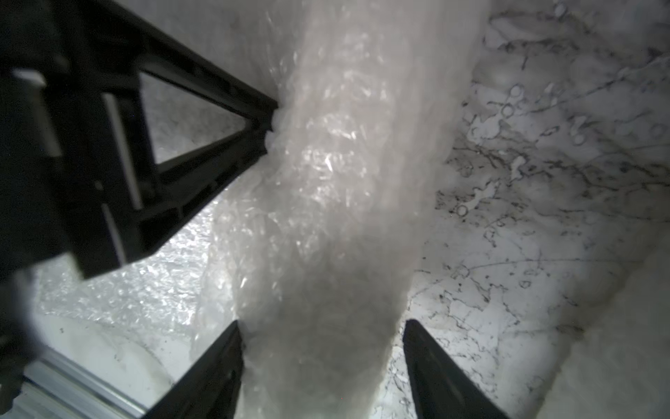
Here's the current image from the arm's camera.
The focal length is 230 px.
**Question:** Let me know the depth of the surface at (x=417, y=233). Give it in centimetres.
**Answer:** 12.4 centimetres

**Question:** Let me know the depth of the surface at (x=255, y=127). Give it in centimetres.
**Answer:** 10.4 centimetres

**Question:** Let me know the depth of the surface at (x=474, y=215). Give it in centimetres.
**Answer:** 12.1 centimetres

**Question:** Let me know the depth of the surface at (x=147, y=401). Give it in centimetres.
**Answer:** 18.2 centimetres

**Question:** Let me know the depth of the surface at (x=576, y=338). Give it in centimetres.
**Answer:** 12.2 centimetres

